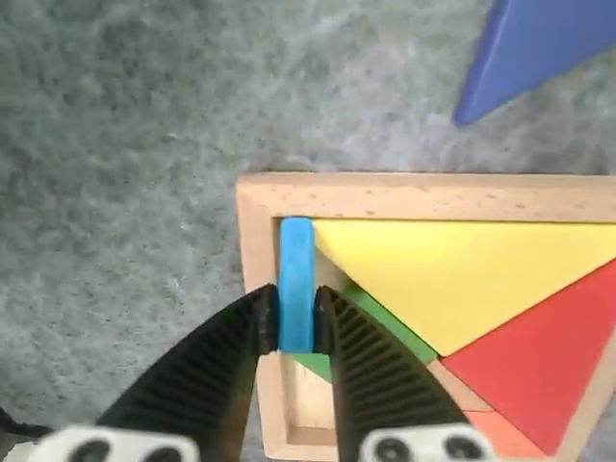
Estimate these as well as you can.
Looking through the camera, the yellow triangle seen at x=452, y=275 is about 12.6 cm away.
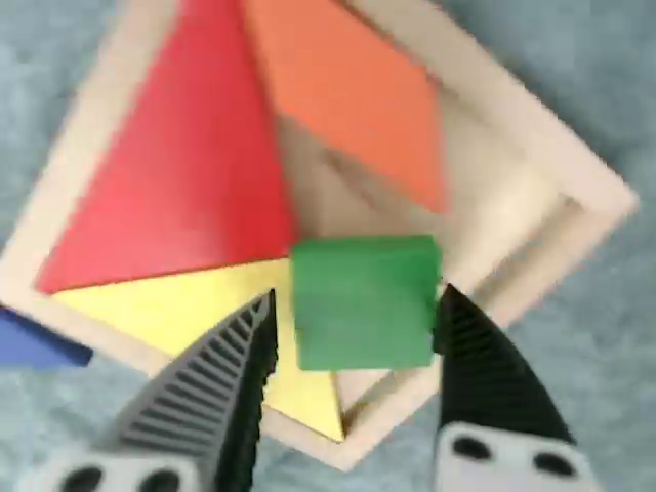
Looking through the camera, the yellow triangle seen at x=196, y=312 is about 13.0 cm away.
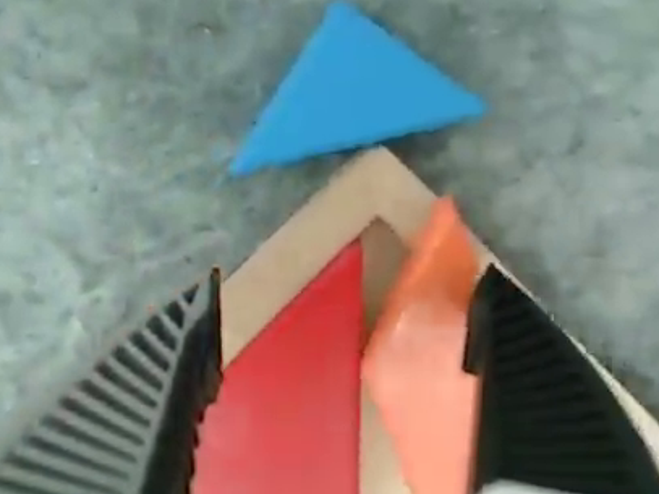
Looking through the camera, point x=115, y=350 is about 10.3 cm away.
